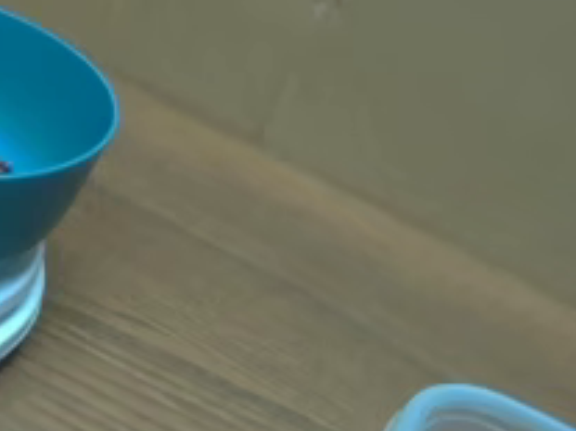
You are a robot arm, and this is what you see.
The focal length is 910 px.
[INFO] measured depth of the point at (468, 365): 20.3 inches
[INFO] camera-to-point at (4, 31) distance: 16.2 inches
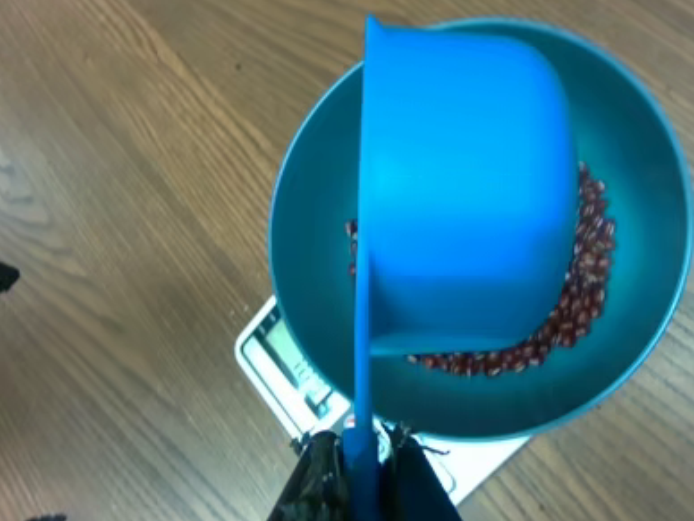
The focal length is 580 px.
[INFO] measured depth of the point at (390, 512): 2.7 inches
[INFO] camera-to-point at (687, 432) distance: 10.6 inches
